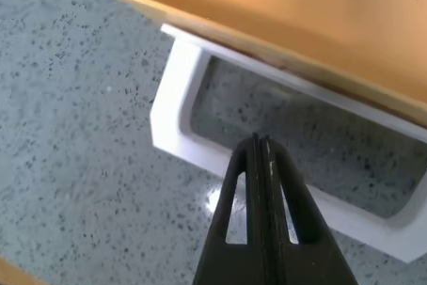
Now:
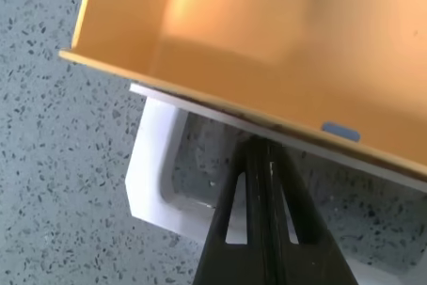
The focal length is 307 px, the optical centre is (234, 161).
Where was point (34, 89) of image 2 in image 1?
[74, 37]
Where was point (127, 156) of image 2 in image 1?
[151, 101]
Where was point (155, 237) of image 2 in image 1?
[171, 176]
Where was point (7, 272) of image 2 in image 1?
[40, 198]
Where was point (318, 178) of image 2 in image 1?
[321, 131]
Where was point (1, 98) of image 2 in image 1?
[45, 43]
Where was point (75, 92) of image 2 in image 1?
[110, 41]
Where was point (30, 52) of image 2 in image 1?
[73, 3]
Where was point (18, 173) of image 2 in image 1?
[55, 111]
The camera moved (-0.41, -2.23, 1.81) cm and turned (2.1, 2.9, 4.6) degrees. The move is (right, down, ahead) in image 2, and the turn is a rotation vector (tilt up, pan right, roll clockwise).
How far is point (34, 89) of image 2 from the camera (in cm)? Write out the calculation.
Match in image 1: (74, 37)
Lens distortion: small
With the camera's turn undone = (74, 37) rotated by (-2.1, -2.9, -4.6) degrees = (47, 60)
Parallax in y = 60 - 89 = -29 px
Pixels from centre = 60 - 161 = -101 px
Depth = (focal length * move down - pixels from centre * move ahead) / parallax = (307 * (-2.23) - (-101) * 1.81) / (-29) = (-684.61 - (-182.81)) / (-29) = -501.8 / (-29) = 17.3 cm
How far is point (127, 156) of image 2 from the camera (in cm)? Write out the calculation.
Match in image 1: (151, 101)
Lens distortion: small
With the camera's turn undone = (151, 101) rotated by (-2.1, -2.9, -4.6) degrees = (130, 119)
Parallax in y = 119 - 156 = -37 px
Pixels from centre = 119 - 161 = -42 px
Depth = (focal length * move down - pixels from centre * move ahead) / parallax = (307 * (-2.23) - (-42) * 1.81) / (-37) = (-684.61 - (-76.02)) / (-37) = -608.59 / (-37) = 16.4 cm
